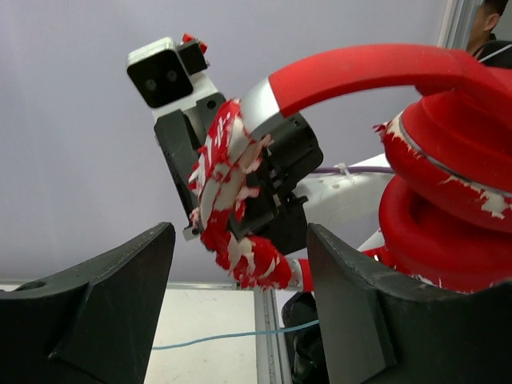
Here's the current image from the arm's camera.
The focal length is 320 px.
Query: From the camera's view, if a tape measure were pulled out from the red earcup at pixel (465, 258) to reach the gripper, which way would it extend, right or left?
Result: left
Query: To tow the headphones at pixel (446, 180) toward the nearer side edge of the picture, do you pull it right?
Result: yes
